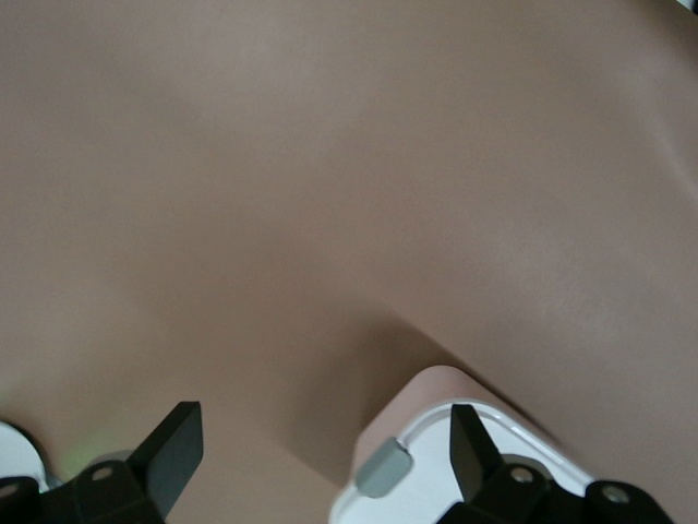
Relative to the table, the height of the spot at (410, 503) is 149 mm.
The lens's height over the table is 508 mm.
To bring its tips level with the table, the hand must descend 363 mm.
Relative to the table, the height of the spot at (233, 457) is 0 mm.
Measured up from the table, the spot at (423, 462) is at 149 mm.
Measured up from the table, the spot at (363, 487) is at 153 mm.
